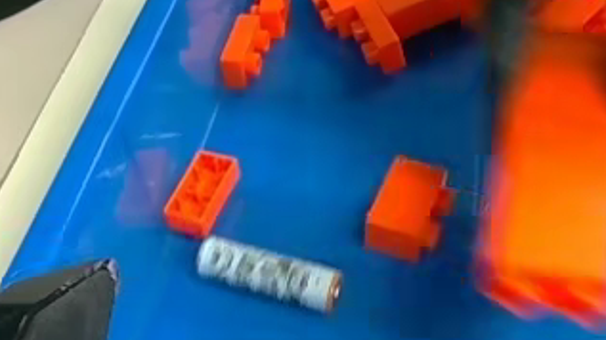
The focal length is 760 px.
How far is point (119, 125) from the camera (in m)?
0.215
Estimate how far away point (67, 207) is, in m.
0.194
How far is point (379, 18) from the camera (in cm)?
29.3
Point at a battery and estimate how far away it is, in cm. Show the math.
Location: (301, 283)
Endpoints: (197, 253), (339, 293)
Size in the image = sqrt((339 - 197)**2 + (293 - 253)**2) = 148 px
Physical size ~ 4.7 cm
Distance = focal length * physical size / size in the image = 760 * 4.7 / 148 = 24.1 cm
